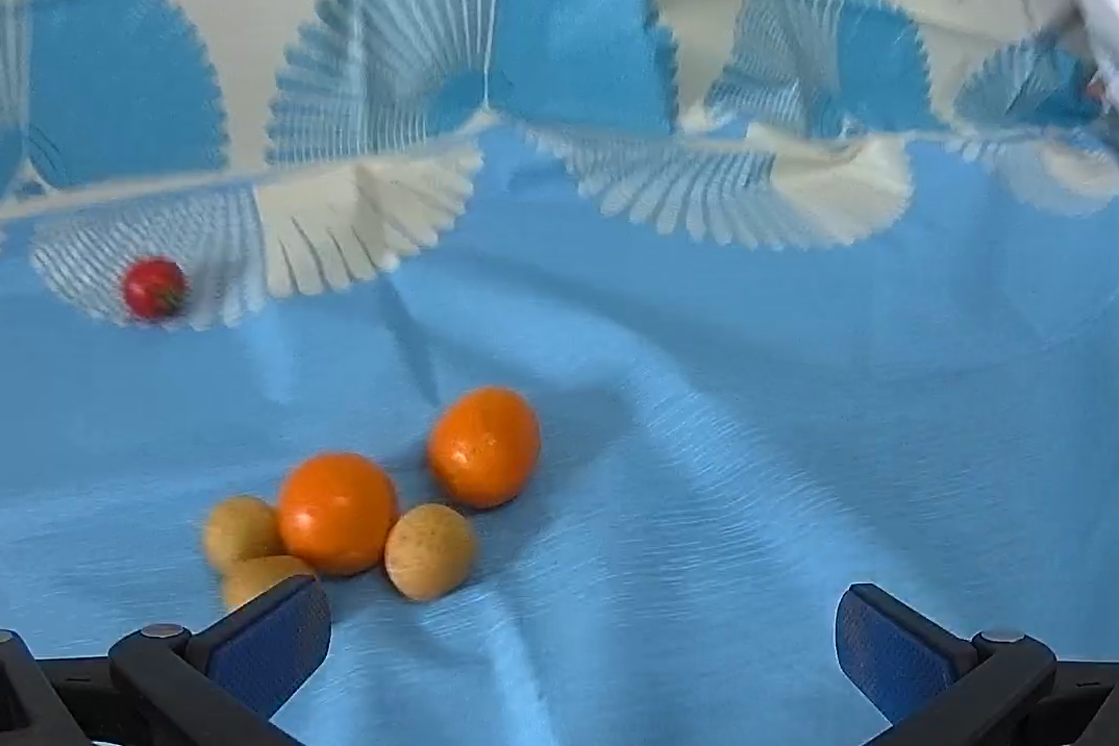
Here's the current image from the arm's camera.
Interpolating halfway from the small orange mandarin located at (486, 440) toward the small red tomato located at (155, 289), is the new point to the right or left of where you started?
Answer: left
Would the tan fruit located at (433, 543) have to shift right in the image to move horizontally toward the small red tomato located at (155, 289)?
Answer: no
